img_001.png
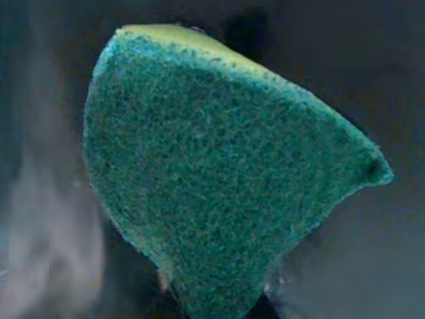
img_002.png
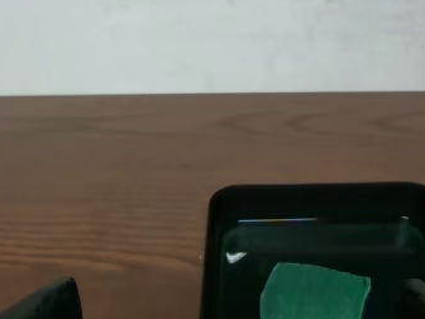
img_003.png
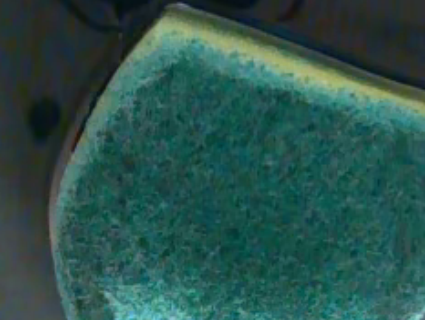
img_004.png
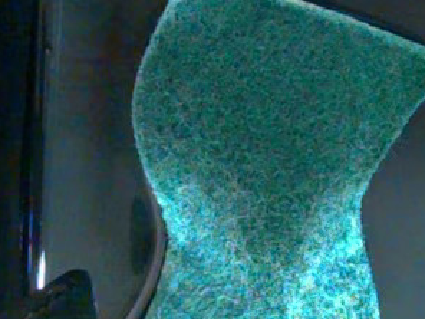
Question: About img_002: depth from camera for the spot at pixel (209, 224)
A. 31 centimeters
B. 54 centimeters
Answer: A

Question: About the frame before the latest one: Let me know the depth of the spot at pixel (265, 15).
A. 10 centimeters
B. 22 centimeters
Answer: A

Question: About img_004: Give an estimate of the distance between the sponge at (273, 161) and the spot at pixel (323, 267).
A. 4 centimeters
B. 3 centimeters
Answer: B

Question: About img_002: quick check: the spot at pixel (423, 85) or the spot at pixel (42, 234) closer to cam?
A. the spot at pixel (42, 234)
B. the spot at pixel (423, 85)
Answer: A

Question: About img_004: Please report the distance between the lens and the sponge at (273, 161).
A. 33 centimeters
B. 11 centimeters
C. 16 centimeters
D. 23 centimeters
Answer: B

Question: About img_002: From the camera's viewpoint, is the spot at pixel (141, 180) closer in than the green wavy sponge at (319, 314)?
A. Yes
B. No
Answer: B

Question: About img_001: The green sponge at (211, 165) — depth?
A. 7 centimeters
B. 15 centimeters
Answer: A

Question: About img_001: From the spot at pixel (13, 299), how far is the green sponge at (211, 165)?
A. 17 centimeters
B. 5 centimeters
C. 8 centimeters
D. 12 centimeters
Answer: C

